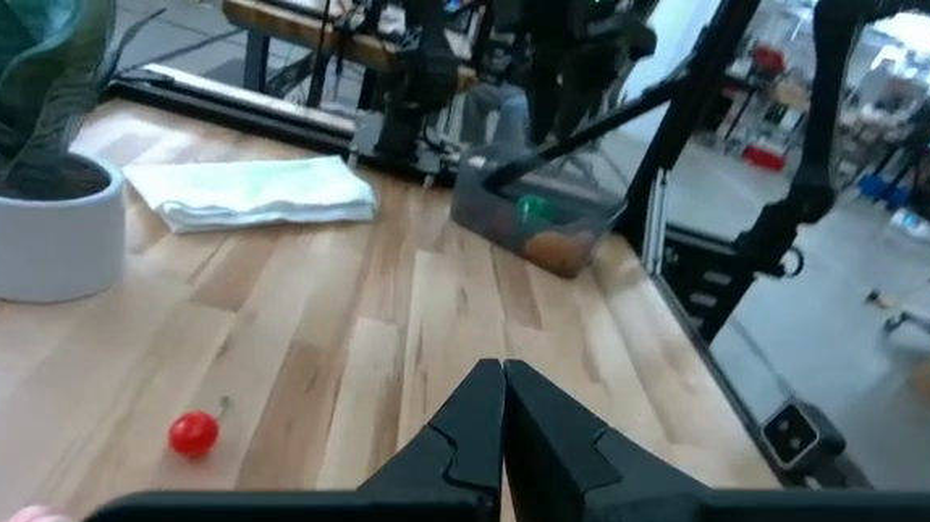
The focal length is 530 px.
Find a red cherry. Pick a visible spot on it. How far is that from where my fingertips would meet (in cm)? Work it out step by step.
Where the fingertips would meet: pixel (511, 387), depth ≈ 11.0 cm
Red cherry: pixel (194, 427), depth ≈ 28.7 cm
Forward = object depth − fingertip depth = 28.7 − 11.0 = 17.7 cm
Right of the fingertips ≈ -15.8 cm
Down from the fingertips ≈ 5.4 cm
Distance = √(forward² + right² + down²) = √(17.7² + (-15.8)² + 5.4²) = 24.3 cm
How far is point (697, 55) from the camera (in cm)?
65.9
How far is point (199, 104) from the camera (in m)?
0.703
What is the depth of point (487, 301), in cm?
53.0
